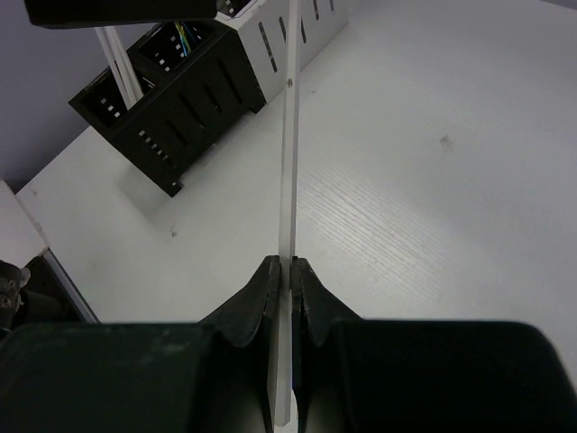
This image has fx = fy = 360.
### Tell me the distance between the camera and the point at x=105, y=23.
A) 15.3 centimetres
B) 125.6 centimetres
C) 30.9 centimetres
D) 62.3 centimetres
A) 15.3 centimetres

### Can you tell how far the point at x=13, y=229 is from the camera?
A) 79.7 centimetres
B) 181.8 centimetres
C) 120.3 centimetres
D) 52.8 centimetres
D) 52.8 centimetres

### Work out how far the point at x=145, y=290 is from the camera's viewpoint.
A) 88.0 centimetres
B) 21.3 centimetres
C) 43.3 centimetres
C) 43.3 centimetres

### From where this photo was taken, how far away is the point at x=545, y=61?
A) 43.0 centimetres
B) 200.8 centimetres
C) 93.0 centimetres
A) 43.0 centimetres

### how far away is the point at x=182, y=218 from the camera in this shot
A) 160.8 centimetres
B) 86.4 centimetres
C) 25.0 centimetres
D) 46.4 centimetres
D) 46.4 centimetres

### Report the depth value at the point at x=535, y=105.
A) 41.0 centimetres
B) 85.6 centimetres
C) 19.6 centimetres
A) 41.0 centimetres

